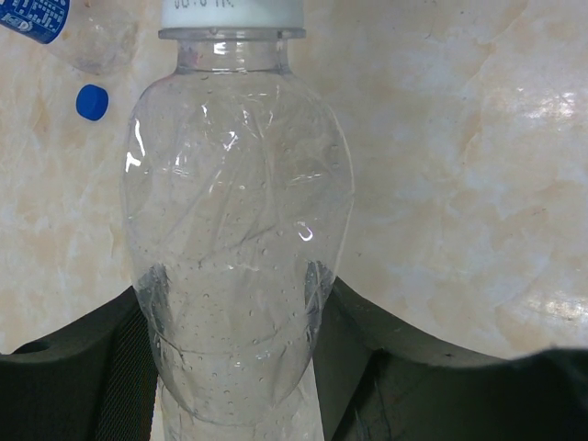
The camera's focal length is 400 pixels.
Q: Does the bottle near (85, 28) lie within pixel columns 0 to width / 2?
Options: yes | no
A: yes
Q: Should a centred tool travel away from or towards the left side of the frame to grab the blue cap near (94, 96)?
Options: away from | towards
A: towards
